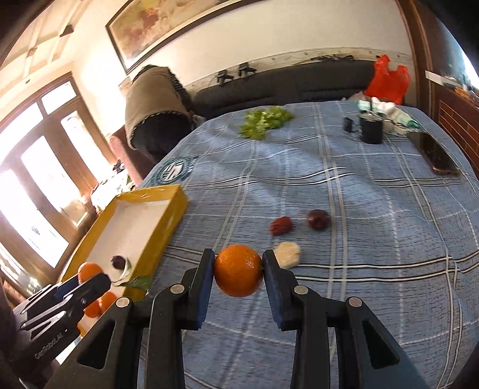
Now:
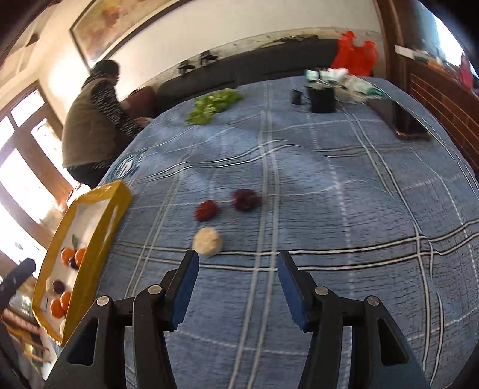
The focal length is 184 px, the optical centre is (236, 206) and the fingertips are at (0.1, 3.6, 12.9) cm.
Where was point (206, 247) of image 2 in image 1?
[288, 259]
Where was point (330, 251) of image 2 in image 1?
[386, 267]
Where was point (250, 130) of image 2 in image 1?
[311, 153]
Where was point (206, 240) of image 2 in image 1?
[288, 253]
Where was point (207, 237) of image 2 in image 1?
[289, 251]
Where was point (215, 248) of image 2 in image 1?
[296, 261]
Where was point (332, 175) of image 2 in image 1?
[388, 204]
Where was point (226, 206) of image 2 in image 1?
[298, 224]
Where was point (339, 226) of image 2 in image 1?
[392, 247]
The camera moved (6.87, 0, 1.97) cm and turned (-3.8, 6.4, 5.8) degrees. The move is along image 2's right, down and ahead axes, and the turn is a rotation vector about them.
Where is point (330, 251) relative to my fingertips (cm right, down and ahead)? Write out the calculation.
Same point in image 1: (386, 267)
Lens distortion: too large to triangulate
Depth by eye ≈ 14.3 cm
Right of the camera ≈ 8.2 cm
Down from the camera ≈ 4.0 cm
From the fingertips = (right, down, depth) - fingertips = (8.2, 4.0, 14.3) - (0.1, 3.6, 12.9) = (8.1, 0.4, 1.4) cm
Is that point where the fingertips would close? no
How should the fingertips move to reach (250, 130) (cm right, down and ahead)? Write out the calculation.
Same point in image 1: (311, 153)
Lens distortion: too large to triangulate
Depth by eye ≈ 28.4 cm
Right of the camera ≈ 2.3 cm
Down from the camera ≈ -12.6 cm
From the fingertips = (right, down, depth) - fingertips = (2.3, -12.6, 28.4) - (0.1, 3.6, 12.9) = (2.2, -16.2, 15.5) cm
Is that point where the fingertips would close? no
